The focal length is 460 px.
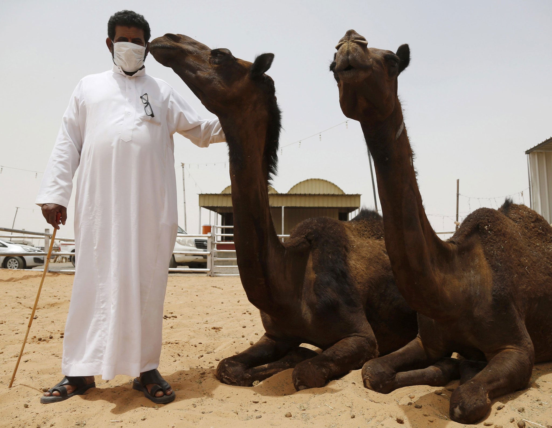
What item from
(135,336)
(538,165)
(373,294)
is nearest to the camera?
(135,336)

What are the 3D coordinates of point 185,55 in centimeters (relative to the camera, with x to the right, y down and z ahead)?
(-59, -103, 295)

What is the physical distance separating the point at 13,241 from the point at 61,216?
33481mm

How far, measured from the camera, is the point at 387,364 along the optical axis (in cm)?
303

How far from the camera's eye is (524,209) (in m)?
3.89

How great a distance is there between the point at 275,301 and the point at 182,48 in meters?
1.79

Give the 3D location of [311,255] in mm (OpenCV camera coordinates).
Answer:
(291, 332, 3682)

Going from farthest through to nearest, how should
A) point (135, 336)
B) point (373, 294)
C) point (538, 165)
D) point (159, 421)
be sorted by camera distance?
point (538, 165) > point (373, 294) > point (135, 336) > point (159, 421)

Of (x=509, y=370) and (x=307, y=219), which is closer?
(x=509, y=370)

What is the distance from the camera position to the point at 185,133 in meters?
3.64

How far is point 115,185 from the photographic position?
10.1 ft

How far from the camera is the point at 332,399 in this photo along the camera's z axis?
107 inches

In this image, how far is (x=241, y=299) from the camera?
748cm

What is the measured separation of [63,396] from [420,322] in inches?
96.0

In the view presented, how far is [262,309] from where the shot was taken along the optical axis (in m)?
3.24

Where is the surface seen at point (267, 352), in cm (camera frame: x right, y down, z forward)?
(-7, 107, 352)

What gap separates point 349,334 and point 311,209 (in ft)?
70.8

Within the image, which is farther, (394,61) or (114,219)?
(114,219)

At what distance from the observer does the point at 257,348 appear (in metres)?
3.52

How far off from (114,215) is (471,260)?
2.42 meters

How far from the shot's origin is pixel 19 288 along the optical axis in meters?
8.67

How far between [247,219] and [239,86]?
2.82 ft

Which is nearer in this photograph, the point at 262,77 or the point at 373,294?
the point at 262,77
